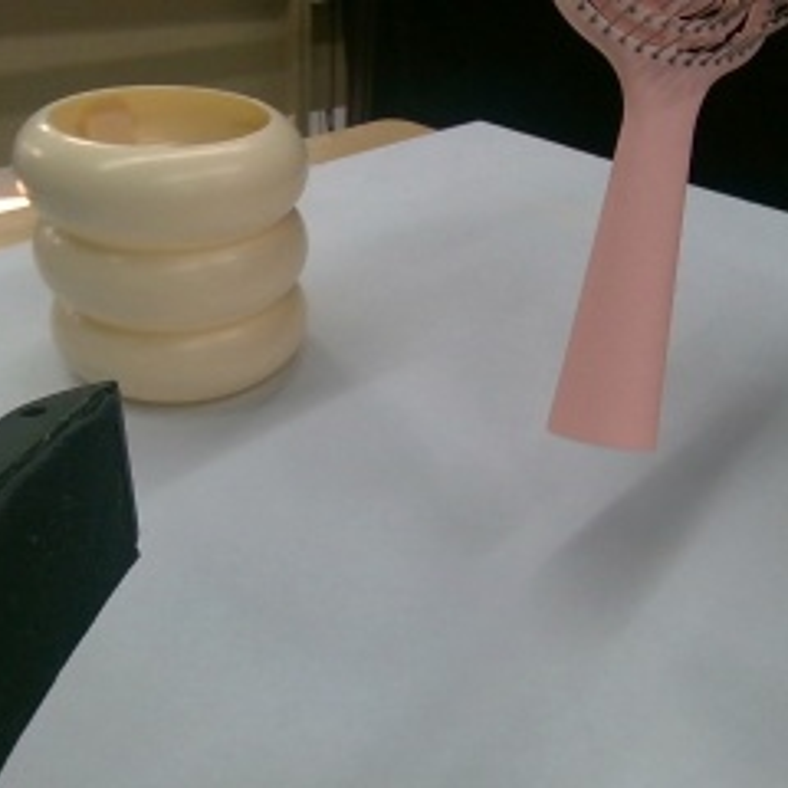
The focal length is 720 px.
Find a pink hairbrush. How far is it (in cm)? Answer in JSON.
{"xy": [674, 41], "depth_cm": 19.1}
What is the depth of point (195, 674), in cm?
19.0
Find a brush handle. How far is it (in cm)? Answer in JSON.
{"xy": [609, 402], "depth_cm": 19.4}
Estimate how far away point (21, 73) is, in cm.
135.8
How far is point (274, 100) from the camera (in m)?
1.759
